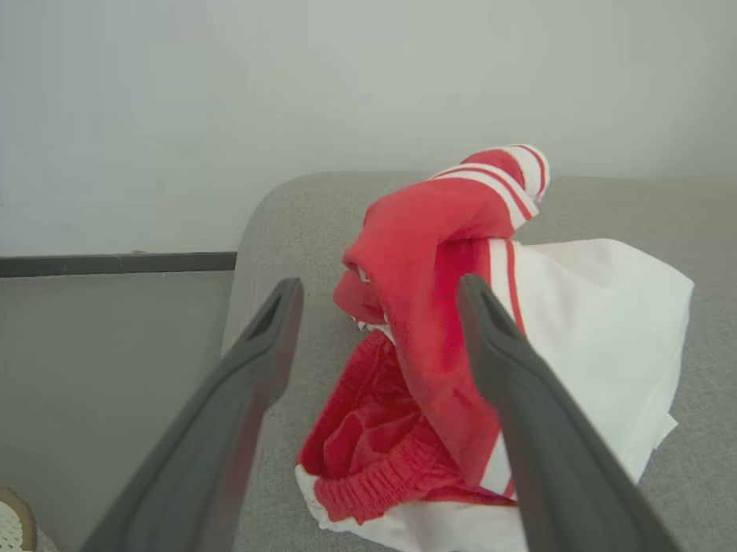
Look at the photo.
Question: Is it pixel <127, 366> or pixel <514, 25> that's farther from the camera?
Answer: Pixel <127, 366>, by depth.

Question: If you measured straight from pixel <676, 443> to pixel <50, 84> with a ruler, what would you get? A rough figure will do.
Answer: About 32 in, straight-line.

Question: How far into the scene is pixel <676, 443>, counting from the camera? A rough figure will do.
Answer: Maybe 9 in.

Question: Depth estimate for pixel <52, 217>, please. A rough figure will do.
Answer: Depth: 27 in.

Question: How far back from the lens is pixel <50, 84>? A rough figure will do.
Answer: The depth is 22 in.

Question: Could you work out the distance between pixel <514, 25> and pixel <288, 440>? A rough figure will do.
Answer: I'd say 25 in.

Question: Distance of pixel <288, 440> from camera < 6 in? Answer yes or no.
Answer: No.

Question: Pixel <624, 17> from pixel <127, 366>, distance? A rough figure will do.
Answer: That's roughly 39 in.

